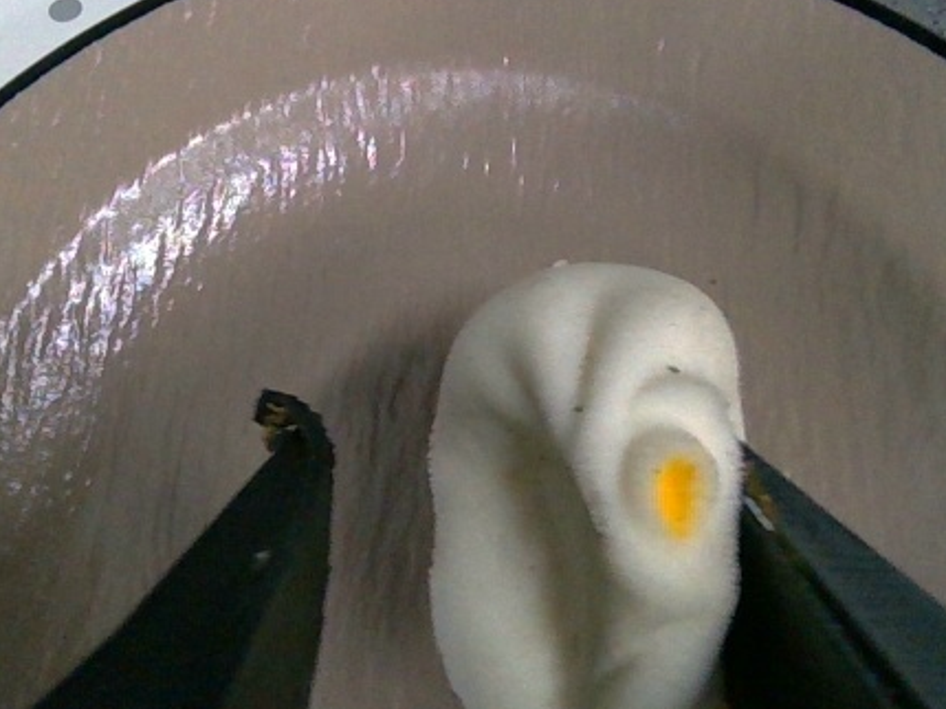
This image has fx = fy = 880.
Which way and how far, horizontally and vertically, to line the fingers up with the plate at (273,177)?
Answer:
1.4 inches left and 0.0 inches up should do it.
